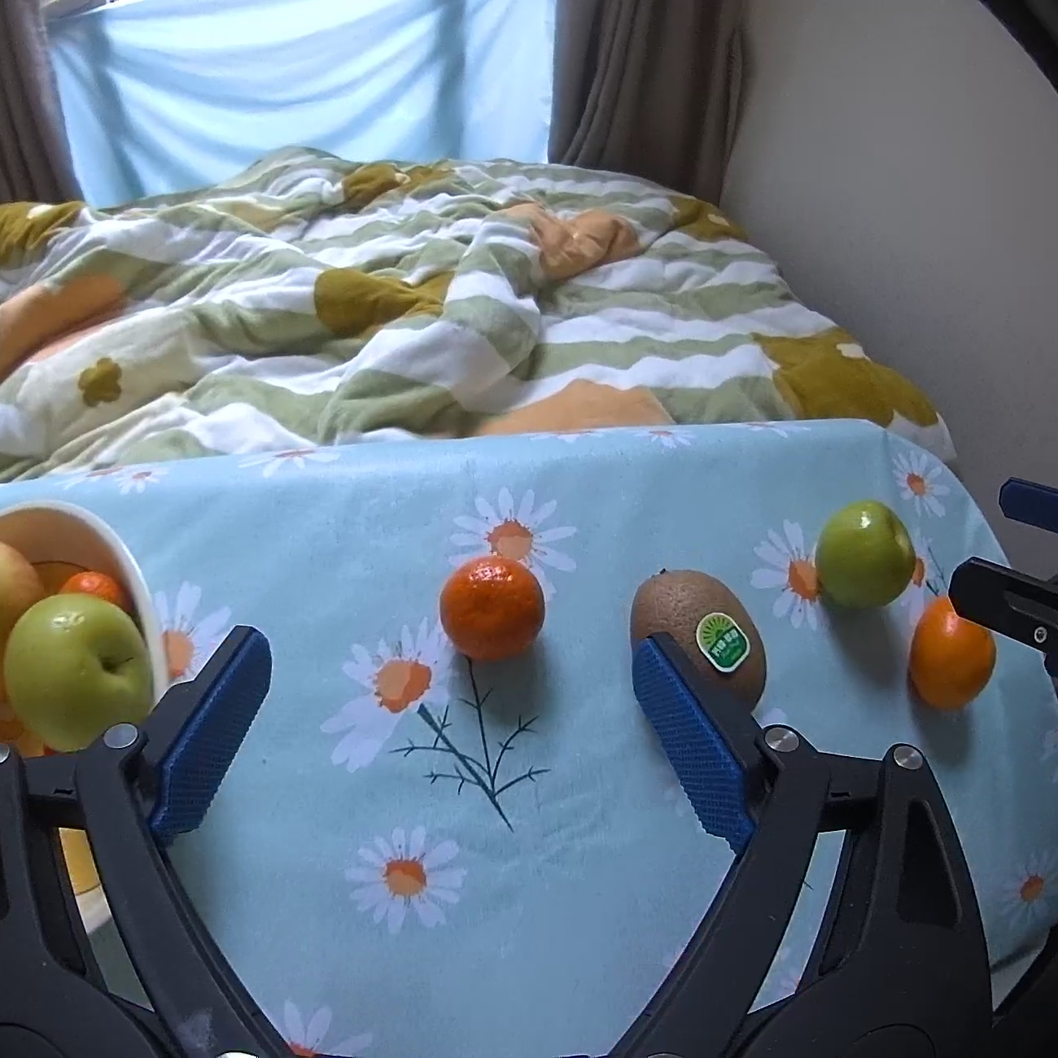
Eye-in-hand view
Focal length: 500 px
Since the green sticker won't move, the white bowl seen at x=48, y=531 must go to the right in the image to meet it.
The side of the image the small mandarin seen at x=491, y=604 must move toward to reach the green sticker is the right.
